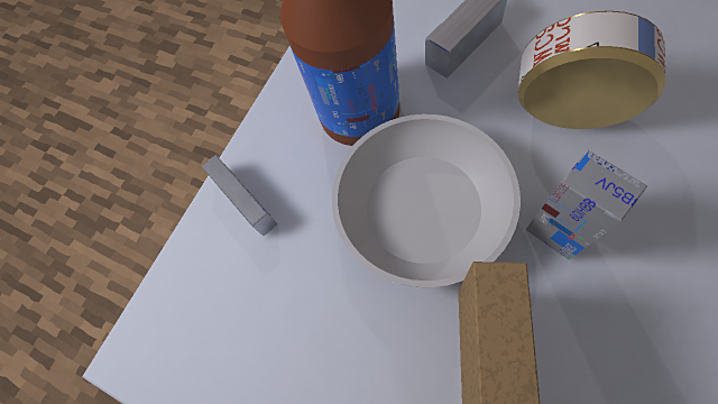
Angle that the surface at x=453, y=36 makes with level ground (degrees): 1
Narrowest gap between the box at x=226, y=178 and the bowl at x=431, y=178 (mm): 48
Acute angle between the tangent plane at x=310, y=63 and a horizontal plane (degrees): 90
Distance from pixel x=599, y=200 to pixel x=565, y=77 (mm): 93
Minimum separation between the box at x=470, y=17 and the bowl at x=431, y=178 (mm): 56
